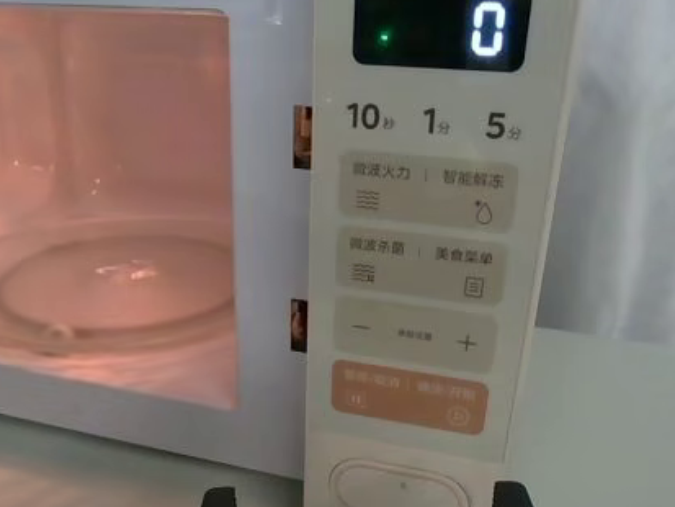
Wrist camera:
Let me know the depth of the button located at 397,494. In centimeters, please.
25.7
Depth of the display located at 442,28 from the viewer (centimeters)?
19.9
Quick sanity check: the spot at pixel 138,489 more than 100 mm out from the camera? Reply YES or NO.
YES
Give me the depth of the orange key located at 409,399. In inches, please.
9.5
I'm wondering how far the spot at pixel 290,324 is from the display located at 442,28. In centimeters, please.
12.0
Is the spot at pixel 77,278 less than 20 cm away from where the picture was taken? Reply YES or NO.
NO
